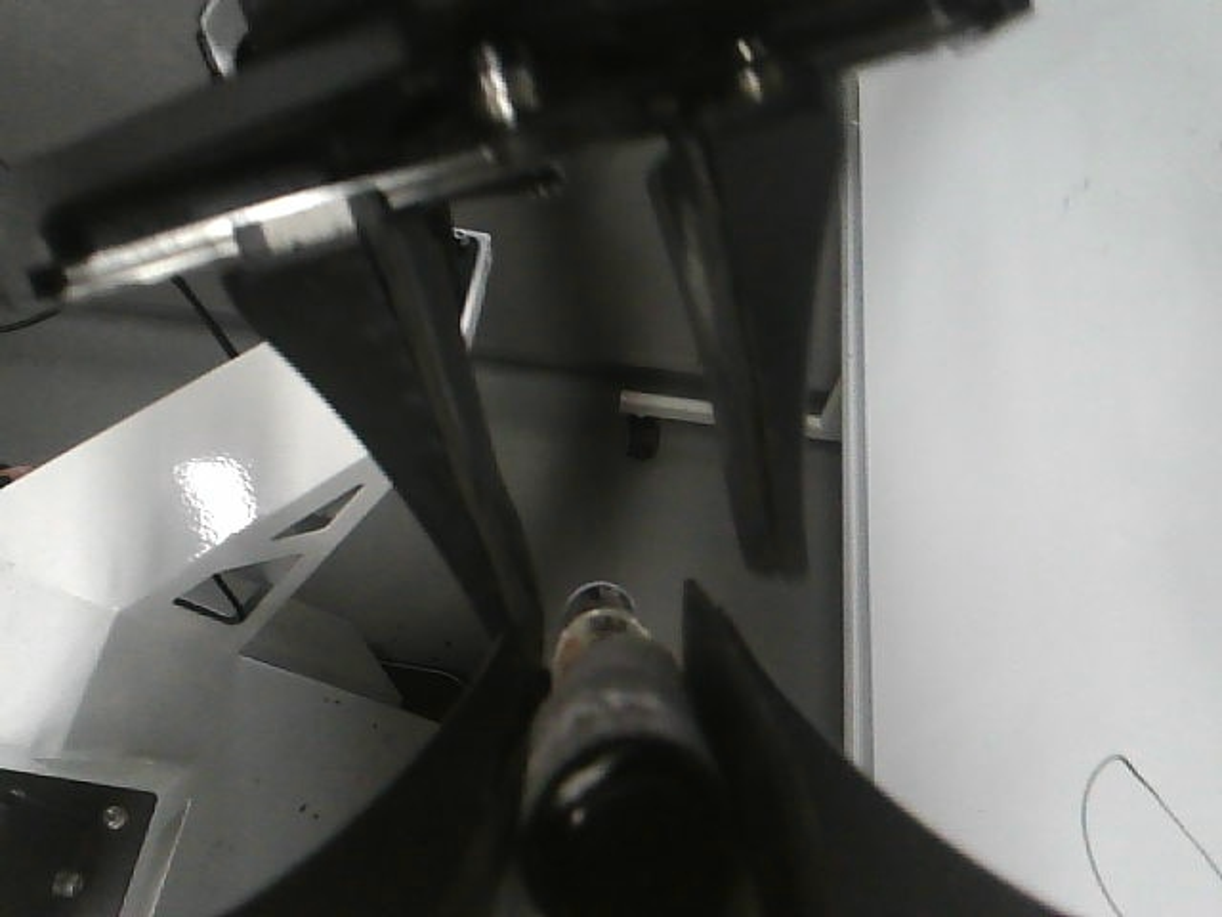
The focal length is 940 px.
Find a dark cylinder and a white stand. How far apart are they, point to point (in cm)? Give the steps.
Dark cylinder: at (608, 736), depth ≈ 8.5 cm
White stand: at (210, 516), depth ≈ 48.0 cm
Gap in the image plane ≈ 20.1 cm
Depth gap = 48.0 − 8.5 = 39.5 cm
Straight-line distance = √(gap in the image plane² + depth gap²) = √(20.1² + 39.5²) = 44.3 cm
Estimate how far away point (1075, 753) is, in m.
0.389
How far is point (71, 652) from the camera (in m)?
0.452
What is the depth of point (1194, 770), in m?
0.348
